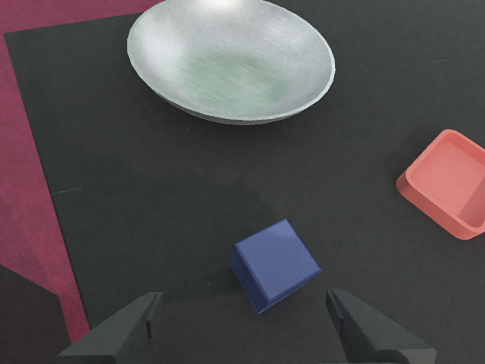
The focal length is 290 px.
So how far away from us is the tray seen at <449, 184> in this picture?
253 mm
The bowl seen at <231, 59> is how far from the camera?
306 mm
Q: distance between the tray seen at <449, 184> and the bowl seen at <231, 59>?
236 mm
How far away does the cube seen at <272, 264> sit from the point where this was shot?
160 mm
